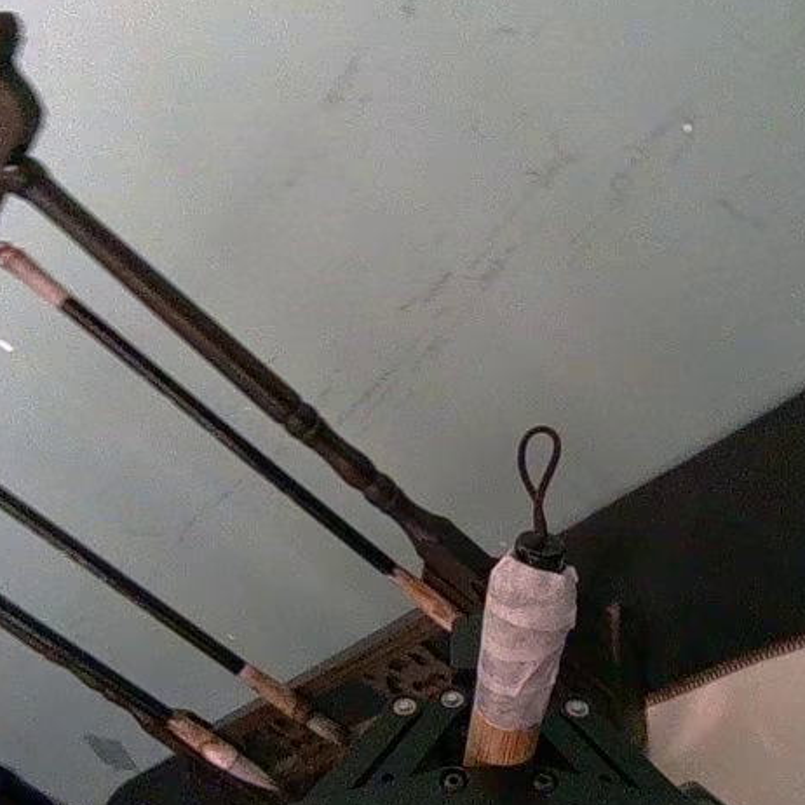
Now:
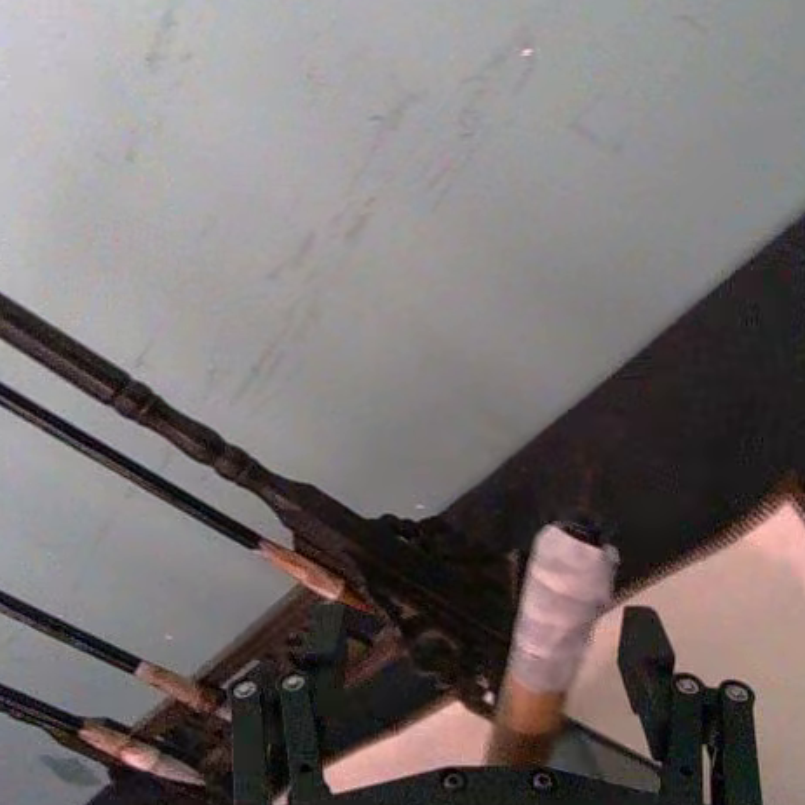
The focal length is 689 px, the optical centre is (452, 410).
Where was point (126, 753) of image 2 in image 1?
[207, 749]
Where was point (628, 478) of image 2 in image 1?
[736, 547]
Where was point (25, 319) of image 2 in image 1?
[219, 336]
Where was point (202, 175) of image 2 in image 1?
[355, 207]
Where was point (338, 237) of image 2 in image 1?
[473, 279]
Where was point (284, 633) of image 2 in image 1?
[391, 655]
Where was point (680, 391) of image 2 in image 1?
[797, 467]
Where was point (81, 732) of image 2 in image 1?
[170, 722]
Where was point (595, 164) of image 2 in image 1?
[736, 238]
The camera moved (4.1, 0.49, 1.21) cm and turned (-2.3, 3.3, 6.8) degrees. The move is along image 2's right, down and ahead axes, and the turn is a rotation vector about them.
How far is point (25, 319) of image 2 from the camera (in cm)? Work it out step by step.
In image 1: (219, 336)
Lens distortion: small
With the camera's turn undone = (219, 336) rotated by (2.3, -3.3, -6.8) degrees = (164, 337)
Disparity in x = 164 − 25 = 139 px
Pixels from centre = 164 − 452 = -288 px
Depth = (focal length × move right − pixels from centre × move ahead) / disparity = (689 × 4.1 − (-288) × 1.21) / 139 = (2824.9 − (-348.48)) / 139 = 3173.38 / 139 = 22.8 cm
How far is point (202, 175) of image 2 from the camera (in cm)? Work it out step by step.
In image 1: (355, 207)
Lens distortion: small
With the camera's turn undone = (355, 207) rotated by (2.3, -3.3, -6.8) degrees = (287, 190)
Disparity in x = 287 − 202 = 85 px
Pixels from centre = 287 − 452 = -165 px
Depth = (focal length × move right − pixels from centre × move ahead) / disparity = (689 × 4.1 − (-165) × 1.21) / 85 = (2824.9 − (-199.65)) / 85 = 3024.55 / 85 = 35.6 cm
